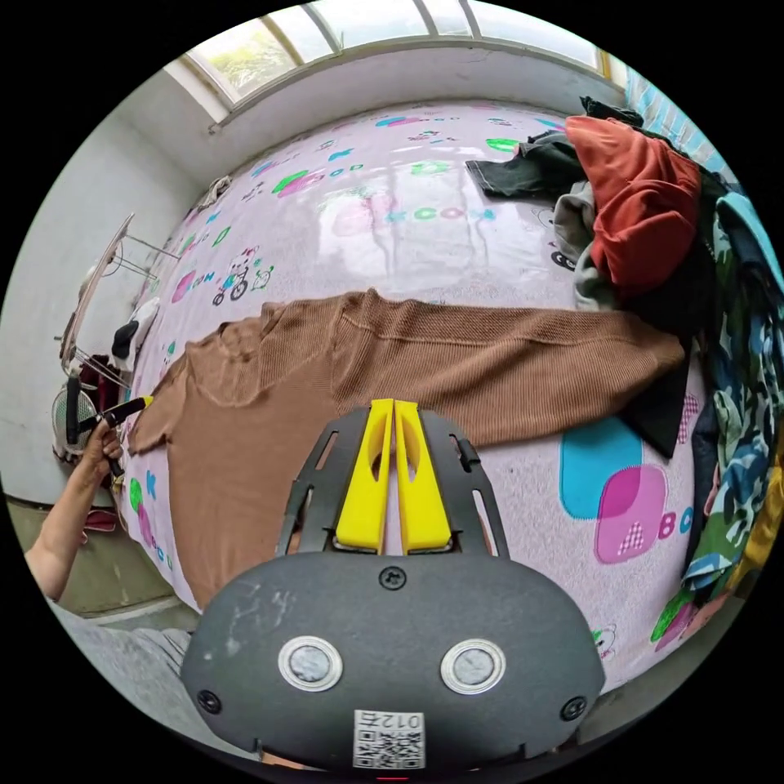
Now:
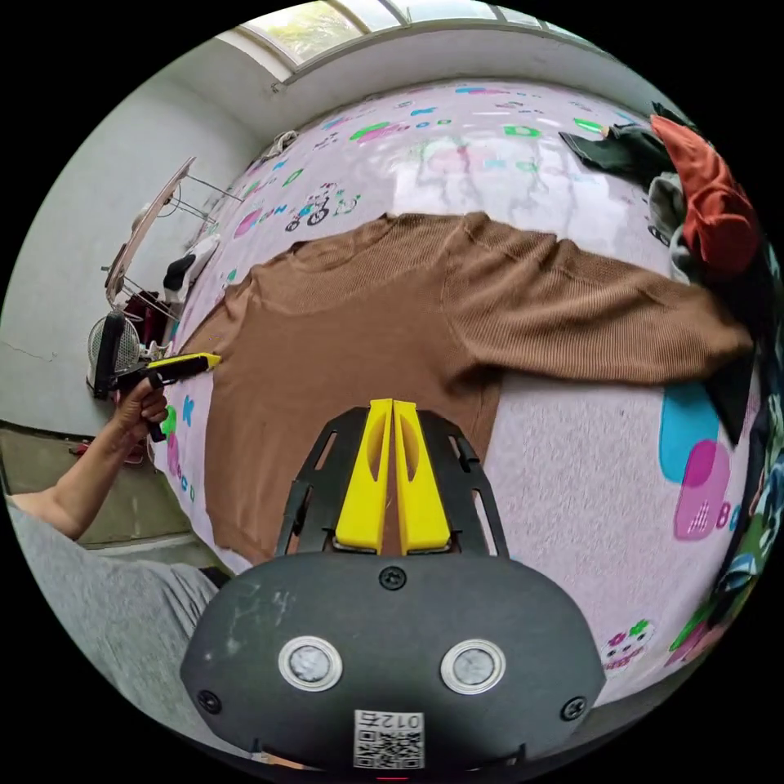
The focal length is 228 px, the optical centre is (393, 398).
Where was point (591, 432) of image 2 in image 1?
hidden
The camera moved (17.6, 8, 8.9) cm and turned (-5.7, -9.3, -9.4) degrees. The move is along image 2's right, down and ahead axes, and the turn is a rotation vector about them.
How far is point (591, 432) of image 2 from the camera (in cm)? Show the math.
Match in image 1: hidden, so can't triangulate
Depth by eye ≈ 17.5 cm
